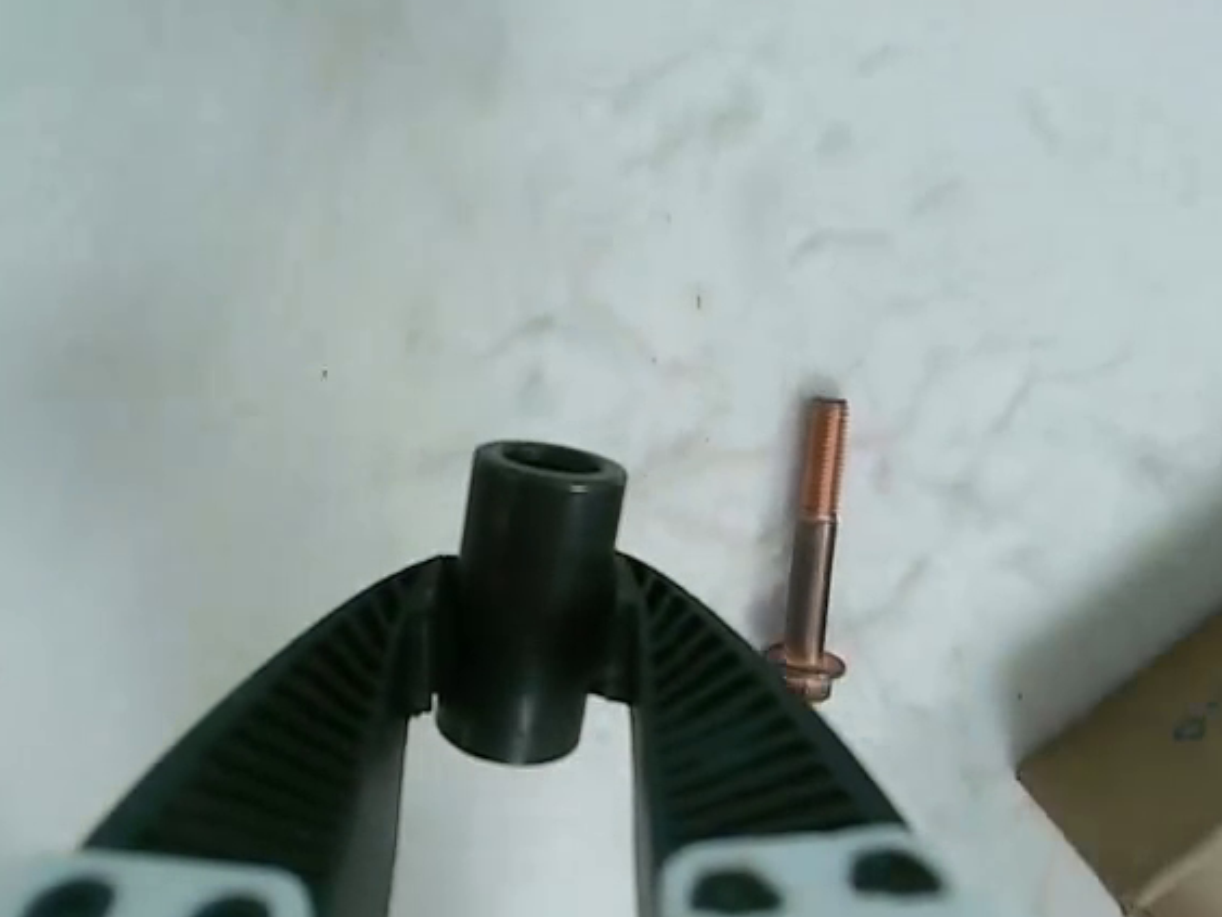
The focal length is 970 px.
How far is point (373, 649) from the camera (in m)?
0.113
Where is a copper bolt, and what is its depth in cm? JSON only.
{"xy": [817, 543], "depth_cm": 23.2}
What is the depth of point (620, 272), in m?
0.225
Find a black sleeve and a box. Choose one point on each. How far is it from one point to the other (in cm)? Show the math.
Black sleeve: pixel (544, 521), depth ≈ 12.0 cm
Box: pixel (1151, 783), depth ≈ 22.5 cm
Gap across the image ≈ 15.4 cm
Depth gap = 22.5 - 12.0 = 10.5 cm
Total distance = √(gap across the image² + depth gap²) = √(15.4² + 10.5²) = 18.6 cm
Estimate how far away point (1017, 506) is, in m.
0.236
